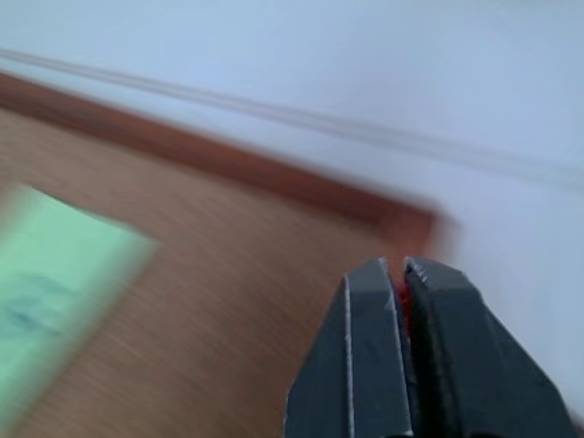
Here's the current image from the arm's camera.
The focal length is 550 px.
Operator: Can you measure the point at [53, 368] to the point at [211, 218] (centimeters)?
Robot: roughly 7.4cm
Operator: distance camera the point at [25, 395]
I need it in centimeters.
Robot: Its depth is about 16.9cm.
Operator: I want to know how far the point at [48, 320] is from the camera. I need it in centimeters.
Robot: It's about 18.5cm away.
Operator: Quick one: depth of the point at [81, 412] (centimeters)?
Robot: Approximately 16.4cm.
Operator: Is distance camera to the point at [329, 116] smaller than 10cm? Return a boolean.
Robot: False
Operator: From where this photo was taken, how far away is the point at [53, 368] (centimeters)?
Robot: It's about 17.4cm away.
